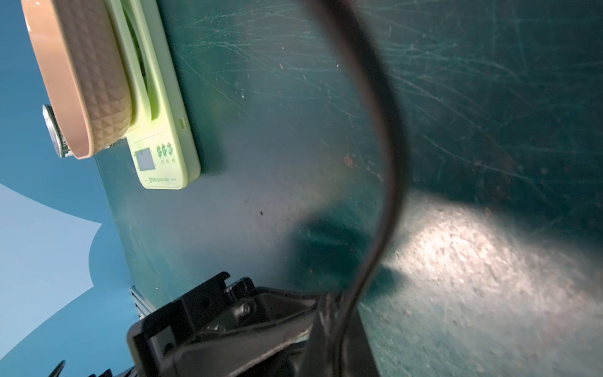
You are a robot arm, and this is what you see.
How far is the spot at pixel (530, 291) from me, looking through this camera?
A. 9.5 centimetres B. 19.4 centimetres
A
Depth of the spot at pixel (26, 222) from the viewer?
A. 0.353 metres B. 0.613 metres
B
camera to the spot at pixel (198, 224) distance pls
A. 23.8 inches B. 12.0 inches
B
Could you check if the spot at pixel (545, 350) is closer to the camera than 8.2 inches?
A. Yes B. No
A
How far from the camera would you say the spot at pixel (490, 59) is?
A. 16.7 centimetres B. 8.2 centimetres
B
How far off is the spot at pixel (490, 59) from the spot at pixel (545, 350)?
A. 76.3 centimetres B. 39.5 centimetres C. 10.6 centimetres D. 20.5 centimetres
C
